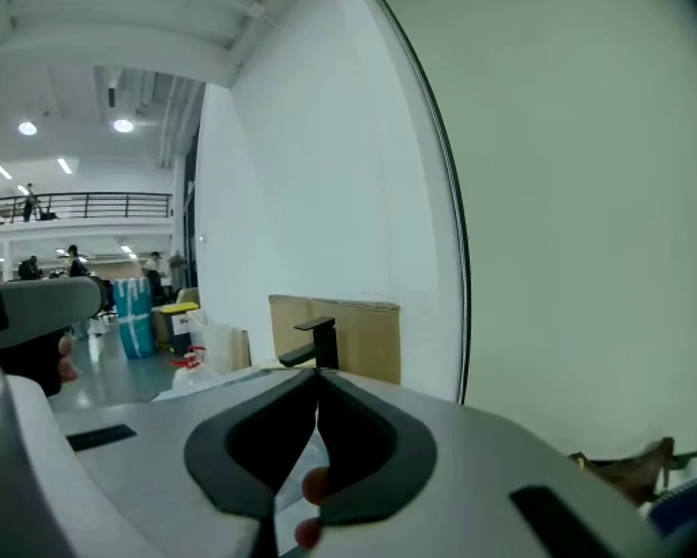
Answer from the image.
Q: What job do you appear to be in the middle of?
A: It looks like the gripper is being brought toward the black faucet-like fixture, perhaps to operate it.
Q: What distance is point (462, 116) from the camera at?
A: about 19.6in
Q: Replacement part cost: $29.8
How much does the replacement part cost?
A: $29.8
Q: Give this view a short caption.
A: Black gripper before a faucet-like fixture
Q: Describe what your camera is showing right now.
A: Black gripper jaws are in front of a black faucet-like fixture and a piece of cardboard by a white wall, with a large indoor space with people and a railed balcony on the left.
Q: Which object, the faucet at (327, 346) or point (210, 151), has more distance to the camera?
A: point (210, 151)
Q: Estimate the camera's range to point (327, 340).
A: about 19.4in
